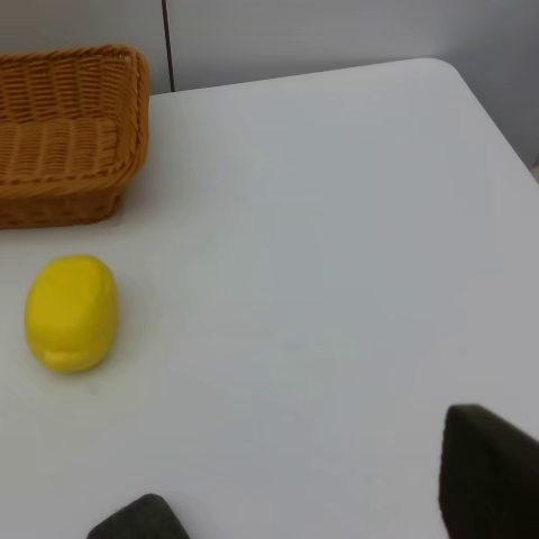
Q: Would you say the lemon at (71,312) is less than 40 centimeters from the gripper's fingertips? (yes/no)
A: yes
